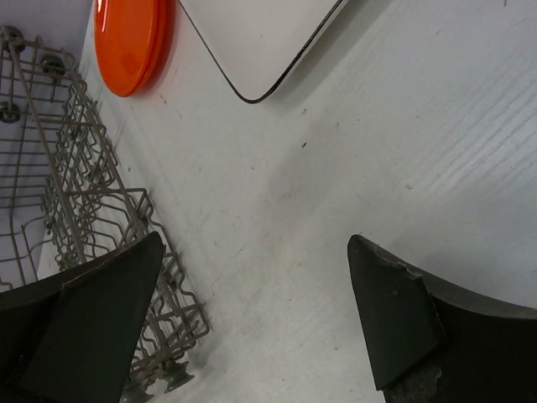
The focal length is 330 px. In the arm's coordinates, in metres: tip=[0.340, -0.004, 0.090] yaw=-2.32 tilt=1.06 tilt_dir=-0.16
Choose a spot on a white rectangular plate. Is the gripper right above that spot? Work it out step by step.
White rectangular plate: at (252, 34)
Where the gripper would land: (344, 227)
Error right in the picture ≈ -0.076 m
Error up in the picture ≈ 0.136 m
Picture right, in the arm's axes = (cos(yaw), sin(yaw)) = (cos(-2.32), sin(-2.32)) = (-0.681, -0.732)
Picture up, in the arm's axes = (-sin(yaw), cos(yaw)) = (0.732, -0.681)
Move = error right * picture right + error up * picture up = -0.076 * (-0.681, -0.732) + 0.136 * (0.732, -0.681) = (0.151, -0.037) m
Goal = tip + move = (0.340, -0.004) + (0.151, -0.037) = (0.491, -0.041) m
Length of the move = sqrt(0.151^2 + (-0.037)^2) = 0.155 m
Lined up (within 0.02 m)? 0.155 >= 0.02, so no
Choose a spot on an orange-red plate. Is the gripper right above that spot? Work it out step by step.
Orange-red plate: at (134, 42)
Where the gripper would land: (344, 227)
Error right in the picture ≈ -0.239 m
Error up in the picture ≈ 0.173 m
Picture right, in the arm's axes = (cos(yaw), sin(yaw)) = (cos(-2.32), sin(-2.32)) = (-0.681, -0.732)
Picture up, in the arm's axes = (-sin(yaw), cos(yaw)) = (0.732, -0.681)
Move = error right * picture right + error up * picture up = -0.239 * (-0.681, -0.732) + 0.173 * (0.732, -0.681) = (0.289, 0.057) m
Goal = tip + move = (0.340, -0.004) + (0.289, 0.057) = (0.629, 0.053) m
Length of the move = sqrt(0.289^2 + 0.057^2) = 0.295 m
Lined up (within 0.02 m)? 0.295 >= 0.02, so no
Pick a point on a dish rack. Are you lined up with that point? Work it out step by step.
Dish rack: at (75, 193)
Where the gripper would land: (344, 227)
Error right in the picture ≈ -0.236 m
Error up in the picture ≈ 0.017 m
Picture right, in the arm's axes = (cos(yaw), sin(yaw)) = (cos(-2.32), sin(-2.32)) = (-0.681, -0.732)
Picture up, in the arm's axes = (-sin(yaw), cos(yaw)) = (0.732, -0.681)
Move = error right * picture right + error up * picture up = -0.236 * (-0.681, -0.732) + 0.017 * (0.732, -0.681) = (0.173, 0.161) m
Goal = tip + move = (0.340, -0.004) + (0.173, 0.161) = (0.513, 0.157) m
Length of the move = sqrt(0.173^2 + 0.161^2) = 0.236 m
Lined up (within 0.02 m)? 0.236 >= 0.02, so no
